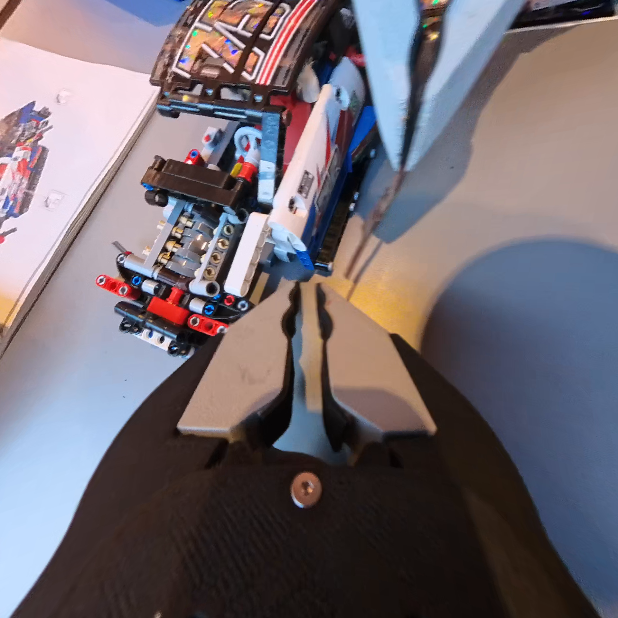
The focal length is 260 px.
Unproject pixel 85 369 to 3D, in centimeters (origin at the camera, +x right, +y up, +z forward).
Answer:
(-14.1, -3.8, 16.4)

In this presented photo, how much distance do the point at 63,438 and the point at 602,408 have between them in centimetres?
28.8

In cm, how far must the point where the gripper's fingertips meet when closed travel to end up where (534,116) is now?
17.4

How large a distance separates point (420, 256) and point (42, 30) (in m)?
0.42

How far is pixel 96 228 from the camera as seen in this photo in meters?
0.19

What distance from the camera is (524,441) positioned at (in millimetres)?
123

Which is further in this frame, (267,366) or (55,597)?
(267,366)

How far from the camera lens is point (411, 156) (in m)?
0.11

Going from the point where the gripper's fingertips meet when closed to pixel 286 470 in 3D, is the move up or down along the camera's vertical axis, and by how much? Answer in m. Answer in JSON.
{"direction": "down", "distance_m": 0.048}

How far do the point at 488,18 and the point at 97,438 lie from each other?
0.836ft

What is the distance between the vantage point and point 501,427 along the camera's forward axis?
125 millimetres

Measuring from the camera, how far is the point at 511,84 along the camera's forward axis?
6.57 inches

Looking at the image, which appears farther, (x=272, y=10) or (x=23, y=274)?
(x=23, y=274)

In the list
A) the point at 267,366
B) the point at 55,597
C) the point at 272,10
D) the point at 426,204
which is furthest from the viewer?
the point at 426,204

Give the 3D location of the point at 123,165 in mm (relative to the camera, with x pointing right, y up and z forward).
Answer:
(-144, 111, 201)

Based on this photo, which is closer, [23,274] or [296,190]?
[296,190]

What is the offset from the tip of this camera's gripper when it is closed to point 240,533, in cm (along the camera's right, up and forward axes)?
(-1.1, -5.3, -10.8)

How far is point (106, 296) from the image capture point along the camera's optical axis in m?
0.17

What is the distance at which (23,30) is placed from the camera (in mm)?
261

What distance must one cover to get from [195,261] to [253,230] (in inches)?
1.54

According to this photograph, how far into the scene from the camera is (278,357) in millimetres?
85

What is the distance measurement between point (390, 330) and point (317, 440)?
71 millimetres

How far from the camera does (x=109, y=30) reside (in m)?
0.24

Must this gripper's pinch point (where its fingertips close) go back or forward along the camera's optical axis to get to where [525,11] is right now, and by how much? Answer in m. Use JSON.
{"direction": "forward", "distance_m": 0.024}

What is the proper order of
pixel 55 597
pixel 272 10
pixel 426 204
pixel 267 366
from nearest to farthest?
pixel 55 597, pixel 267 366, pixel 272 10, pixel 426 204

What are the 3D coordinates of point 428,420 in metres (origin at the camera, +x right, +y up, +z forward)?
(0.030, -0.029, 0.066)

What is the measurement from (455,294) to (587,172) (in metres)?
0.10
